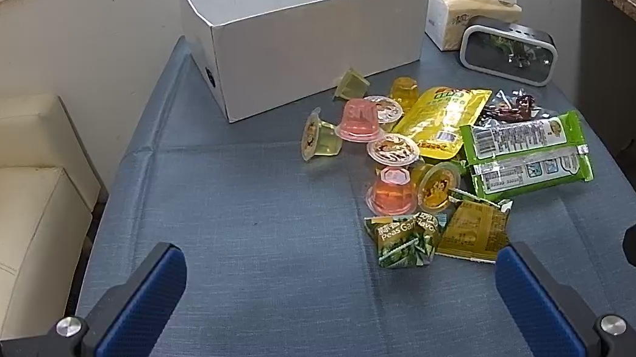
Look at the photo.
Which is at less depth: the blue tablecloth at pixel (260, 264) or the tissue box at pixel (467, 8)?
the blue tablecloth
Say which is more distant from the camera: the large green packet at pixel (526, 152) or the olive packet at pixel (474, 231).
the large green packet
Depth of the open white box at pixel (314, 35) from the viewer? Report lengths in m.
about 0.403 meters
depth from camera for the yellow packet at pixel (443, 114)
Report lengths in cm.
about 37.7 centimeters
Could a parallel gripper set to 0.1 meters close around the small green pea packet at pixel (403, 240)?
yes
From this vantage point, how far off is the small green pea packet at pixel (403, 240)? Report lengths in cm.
about 27.3 centimeters
